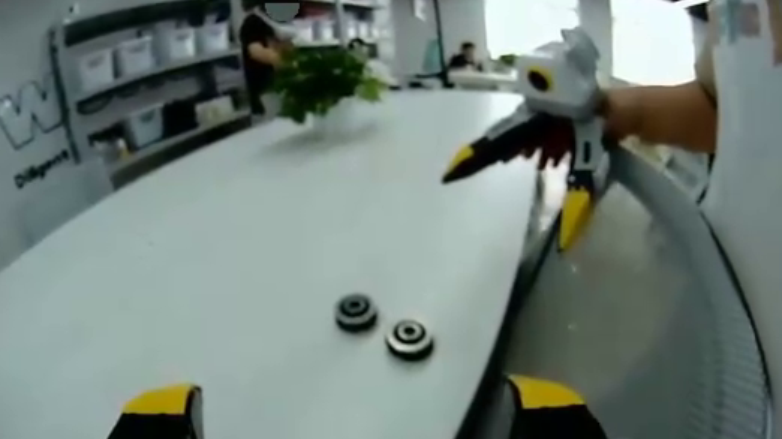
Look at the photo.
Prompt: Real-world size check: the small metal wheel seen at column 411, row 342 or the potted plant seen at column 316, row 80, which is smaller?
Response: The small metal wheel

Prompt: Relative to the potted plant, is the small metal wheel farther from or closer to the camera?
Response: Closer

Prompt: Measured from the small metal wheel, is the potted plant up or down in the camera frame?
Response: Up

